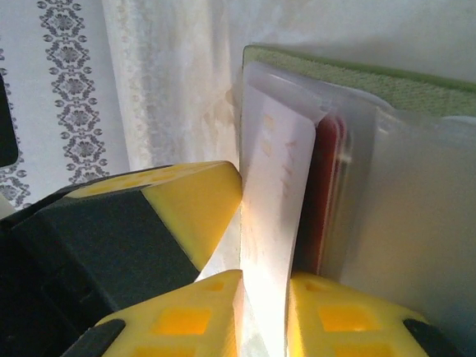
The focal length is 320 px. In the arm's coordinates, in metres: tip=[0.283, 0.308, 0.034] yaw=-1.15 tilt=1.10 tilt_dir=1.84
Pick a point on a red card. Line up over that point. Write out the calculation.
Red card: pixel (329, 169)
Spot straight below the gripper: (315, 268)
Offset right in the image ≈ 0.002 m
Offset up in the image ≈ 0.033 m
Image right, in the arm's axes = (cos(yaw), sin(yaw)) = (cos(-1.15), sin(-1.15)) = (0.408, -0.913)
Image up, in the arm's axes = (-sin(yaw), cos(yaw)) = (0.913, 0.408)
Move = offset right × image right + offset up × image up = 0.002 × (0.408, -0.913) + 0.033 × (0.913, 0.408) = (0.031, 0.012) m
New position = tip + move = (0.283, 0.308) + (0.031, 0.012) = (0.314, 0.320) m
Distance to move = √(0.031² + 0.012²) = 0.033 m
Lined up before moving (within 0.02 m)? 0.033 ≥ 0.02, so no
